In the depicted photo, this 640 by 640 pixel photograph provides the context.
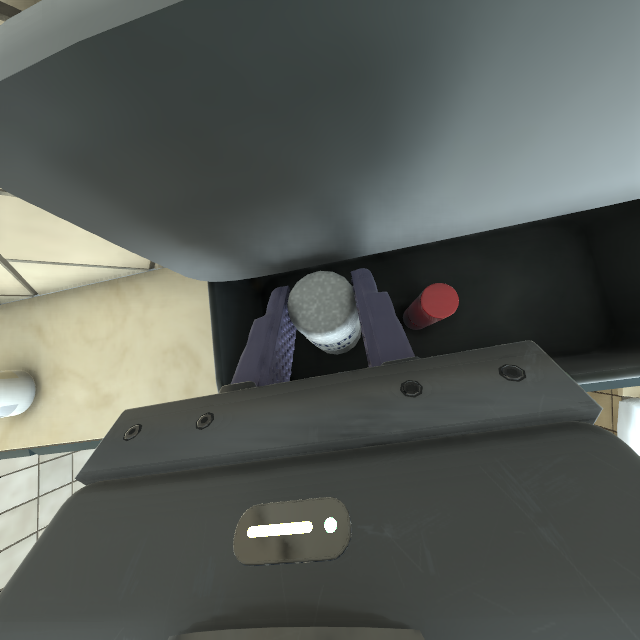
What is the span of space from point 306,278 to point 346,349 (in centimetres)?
6.1

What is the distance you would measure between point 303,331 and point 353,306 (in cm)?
2.7

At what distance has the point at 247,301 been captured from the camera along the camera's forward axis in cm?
20.5

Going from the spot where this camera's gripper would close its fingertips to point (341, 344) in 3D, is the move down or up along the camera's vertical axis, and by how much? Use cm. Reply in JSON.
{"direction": "down", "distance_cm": 3.0}

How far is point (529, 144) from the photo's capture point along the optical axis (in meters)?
0.08

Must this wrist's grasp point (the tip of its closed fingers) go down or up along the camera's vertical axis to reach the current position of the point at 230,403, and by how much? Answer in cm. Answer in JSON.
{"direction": "down", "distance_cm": 3.7}

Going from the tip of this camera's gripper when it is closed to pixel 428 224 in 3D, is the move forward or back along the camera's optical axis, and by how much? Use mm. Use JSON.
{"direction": "back", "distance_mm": 29}

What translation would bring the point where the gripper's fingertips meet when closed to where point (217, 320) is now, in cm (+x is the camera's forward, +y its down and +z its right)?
(0.6, 1.6, -6.4)

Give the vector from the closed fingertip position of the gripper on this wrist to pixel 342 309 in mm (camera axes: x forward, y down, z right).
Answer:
(-24, 10, 9)

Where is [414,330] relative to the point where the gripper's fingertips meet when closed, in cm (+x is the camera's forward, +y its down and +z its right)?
(6.1, 2.4, 7.5)

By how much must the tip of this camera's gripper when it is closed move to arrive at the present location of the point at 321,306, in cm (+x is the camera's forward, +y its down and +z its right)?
(-2.2, 0.9, -0.1)

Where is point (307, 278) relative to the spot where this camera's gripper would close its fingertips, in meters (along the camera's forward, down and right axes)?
(-0.016, -0.006, -0.008)

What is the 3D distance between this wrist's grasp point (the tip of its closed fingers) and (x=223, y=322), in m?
0.07

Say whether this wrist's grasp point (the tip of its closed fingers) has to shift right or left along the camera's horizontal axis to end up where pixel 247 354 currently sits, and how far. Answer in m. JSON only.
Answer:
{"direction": "left", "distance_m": 0.031}

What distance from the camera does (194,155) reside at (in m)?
0.07

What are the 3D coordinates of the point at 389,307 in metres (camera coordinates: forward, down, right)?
(0.106, -0.005, 0.028)

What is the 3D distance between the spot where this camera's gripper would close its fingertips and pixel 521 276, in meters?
0.17

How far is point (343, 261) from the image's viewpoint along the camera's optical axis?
22.6cm

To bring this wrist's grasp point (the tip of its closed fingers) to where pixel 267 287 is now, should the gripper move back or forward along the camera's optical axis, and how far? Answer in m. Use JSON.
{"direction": "forward", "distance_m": 0.086}

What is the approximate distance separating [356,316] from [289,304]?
36 mm
